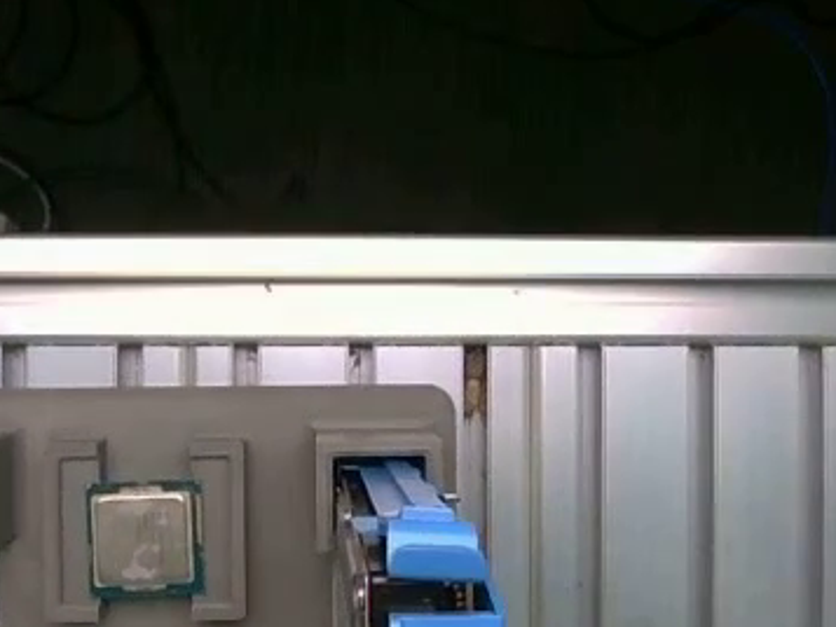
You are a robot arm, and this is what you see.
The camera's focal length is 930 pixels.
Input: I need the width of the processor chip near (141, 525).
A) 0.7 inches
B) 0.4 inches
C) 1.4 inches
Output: C) 1.4 inches
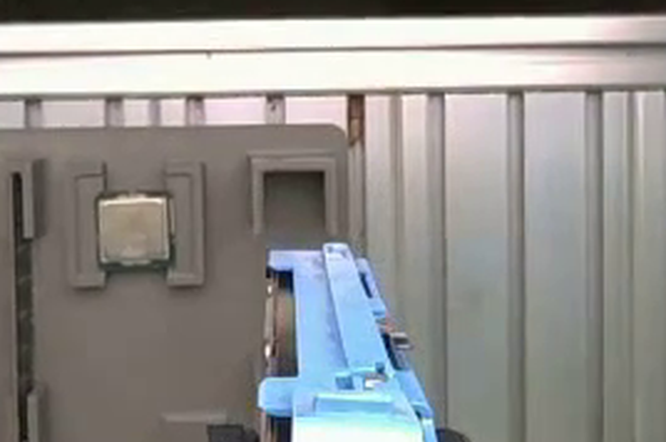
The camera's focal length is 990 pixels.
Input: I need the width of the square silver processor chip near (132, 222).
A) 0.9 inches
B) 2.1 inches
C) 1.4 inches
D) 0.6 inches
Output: C) 1.4 inches
